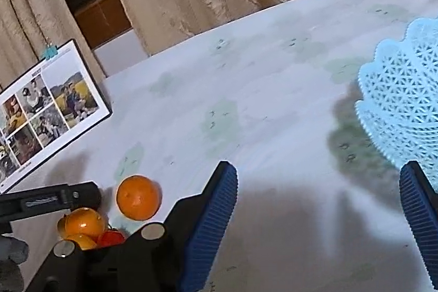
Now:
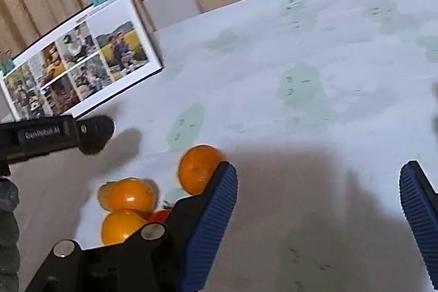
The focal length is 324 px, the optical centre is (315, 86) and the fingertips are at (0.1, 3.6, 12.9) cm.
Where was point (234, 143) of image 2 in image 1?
[165, 173]
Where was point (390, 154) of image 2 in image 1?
[288, 170]
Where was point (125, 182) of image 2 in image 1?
[79, 211]
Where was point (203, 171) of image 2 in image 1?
[136, 196]
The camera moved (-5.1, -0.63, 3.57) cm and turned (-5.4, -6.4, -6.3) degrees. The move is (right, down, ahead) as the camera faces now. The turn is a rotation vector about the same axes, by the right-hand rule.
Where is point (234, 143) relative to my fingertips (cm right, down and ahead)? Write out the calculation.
Same point in image 1: (165, 173)
Lens distortion: too large to triangulate
Depth by eye: about 27.1 cm
Right of the camera: about -7.0 cm
Down from the camera: about 5.0 cm
From the fingertips = (right, down, depth) - fingertips = (-7.0, 5.0, 27.1) - (0.1, 3.6, 12.9) = (-7.1, 1.4, 14.2) cm
Is that point where the fingertips would close? no
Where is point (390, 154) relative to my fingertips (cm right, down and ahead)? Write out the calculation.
Same point in image 1: (288, 170)
Lens distortion: small
Without the rotation = (288, 170) rotated by (5.4, 6.4, 6.3) degrees = (317, 136)
Shift in x = 317 - 390 = -73 px
Pixels from centre = 317 - 315 = 2 px
Depth = (focal length * move right - pixels from centre * move ahead) / shift = (324 * (-5.1) - 2 * 3.57) / (-73) = (-1652.4 - 7.14) / (-73) = -1659.54 / (-73) = 22.7 cm
Right of the camera: about 5.4 cm
Down from the camera: about 4.9 cm
From the fingertips = (right, down, depth) - fingertips = (5.4, 4.9, 22.7) - (0.1, 3.6, 12.9) = (5.3, 1.3, 9.8) cm
Is that point where the fingertips would close? no
